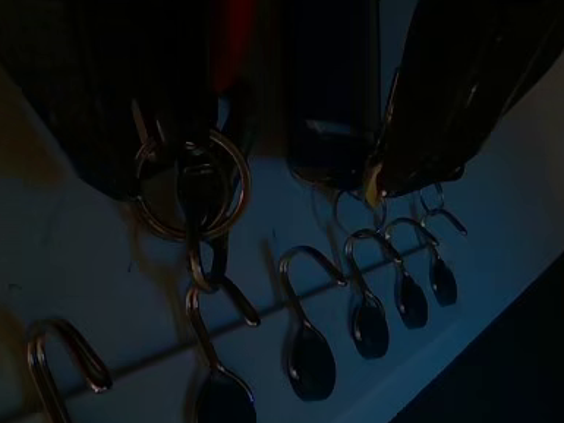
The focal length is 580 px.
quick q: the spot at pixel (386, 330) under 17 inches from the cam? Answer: yep
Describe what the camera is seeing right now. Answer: It's a very dim close-up of a row of curved metal hooks with dark rounded ends, running diagonally across a pale surface. Metal rings hang near some of them, and large dark shapes fill the top of the view. There's also a bit of red near the top.
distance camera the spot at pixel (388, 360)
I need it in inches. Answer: 8.3 inches
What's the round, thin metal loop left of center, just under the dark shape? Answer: A metal key ring
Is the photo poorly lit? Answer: Yes, the whole image is very dark.
